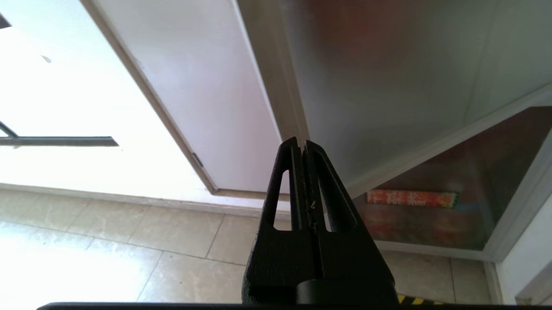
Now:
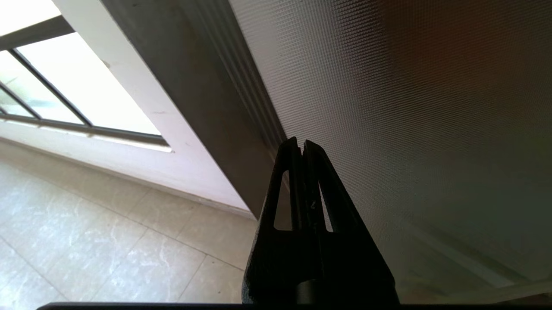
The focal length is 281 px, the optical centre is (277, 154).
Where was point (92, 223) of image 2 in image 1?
[23, 245]
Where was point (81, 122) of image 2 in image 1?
[5, 134]
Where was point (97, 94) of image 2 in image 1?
[26, 99]
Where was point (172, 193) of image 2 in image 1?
[118, 200]
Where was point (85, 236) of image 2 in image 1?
[14, 260]
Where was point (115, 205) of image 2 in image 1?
[50, 222]
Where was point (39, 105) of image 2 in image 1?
out of view
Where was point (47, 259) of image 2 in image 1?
out of view
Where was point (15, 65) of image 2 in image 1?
out of view
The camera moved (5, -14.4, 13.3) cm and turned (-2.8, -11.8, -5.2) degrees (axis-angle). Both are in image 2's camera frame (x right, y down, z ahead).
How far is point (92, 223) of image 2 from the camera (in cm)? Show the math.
In image 1: (23, 245)
Lens distortion: small
Corrected for the turn = (23, 245) rotated by (2.8, 11.8, 5.2) degrees = (110, 201)
Parallax in y = 201 − 223 = -22 px
Pixels from centre = 201 − 154 = 47 px
Depth = (focal length × move down − pixels from centre × move ahead) / parallax = (281 × (-14.4) − 47 × 13.3) / (-22) = (-4046.4 − 625.1) / (-22) = -4671.5 / (-22) = 212.3 cm
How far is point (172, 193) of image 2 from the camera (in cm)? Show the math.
In image 1: (118, 200)
Lens distortion: small
Corrected for the turn = (118, 200) rotated by (2.8, 11.8, 5.2) degrees = (185, 172)
Parallax in y = 172 − 193 = -21 px
Pixels from centre = 172 − 154 = 18 px
Depth = (focal length × move down − pixels from centre × move ahead) / parallax = (281 × (-14.4) − 18 × 13.3) / (-21) = (-4046.4 − 239.4) / (-21) = -4285.8 / (-21) = 204.1 cm
